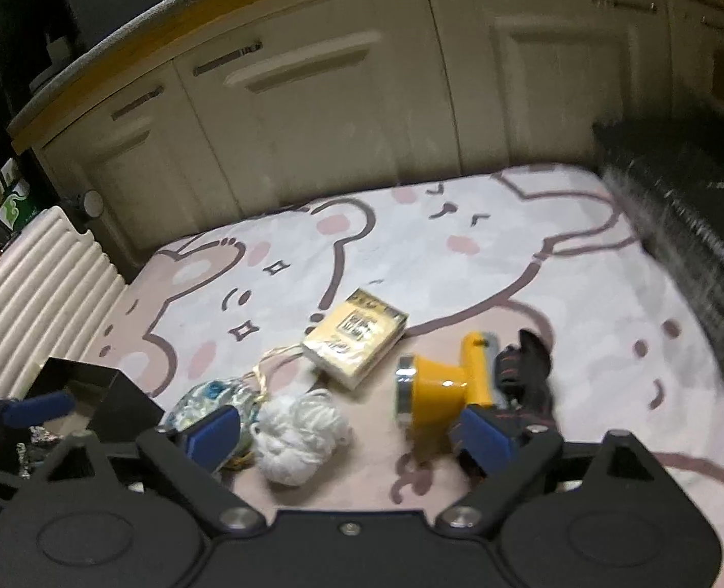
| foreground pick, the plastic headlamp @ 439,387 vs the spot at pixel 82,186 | plastic headlamp @ 439,387 |
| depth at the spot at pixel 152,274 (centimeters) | 54 |
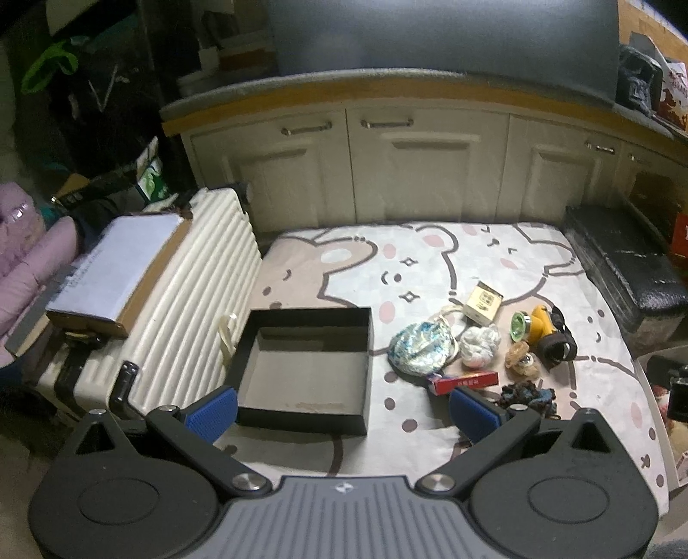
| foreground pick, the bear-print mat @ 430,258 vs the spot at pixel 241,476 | spot at pixel 241,476 |
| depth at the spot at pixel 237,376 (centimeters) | 46 |
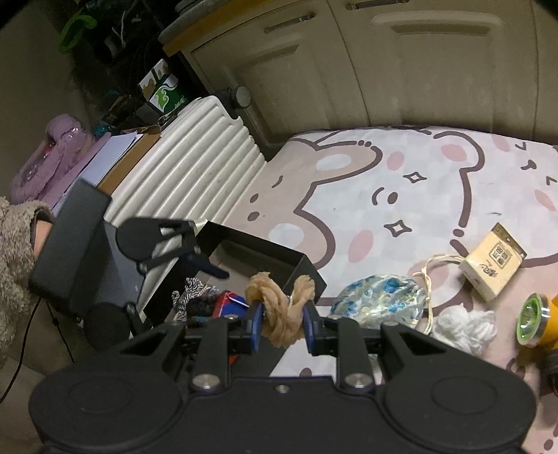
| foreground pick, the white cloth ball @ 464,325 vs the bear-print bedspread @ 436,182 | white cloth ball |
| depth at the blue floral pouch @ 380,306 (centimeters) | 24 |
